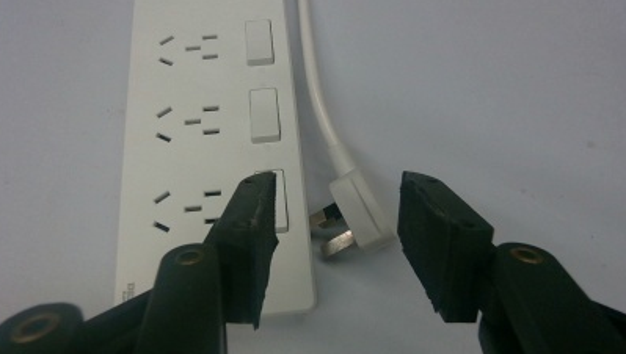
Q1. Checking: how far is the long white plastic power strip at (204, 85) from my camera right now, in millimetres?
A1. 174

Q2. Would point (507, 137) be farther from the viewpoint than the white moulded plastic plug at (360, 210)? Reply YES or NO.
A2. YES.

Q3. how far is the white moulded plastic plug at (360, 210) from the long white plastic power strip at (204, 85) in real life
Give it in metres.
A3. 0.101

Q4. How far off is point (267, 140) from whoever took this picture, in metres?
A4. 0.163

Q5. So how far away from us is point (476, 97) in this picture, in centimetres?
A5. 19.9

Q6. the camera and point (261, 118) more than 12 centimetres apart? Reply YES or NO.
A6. YES.

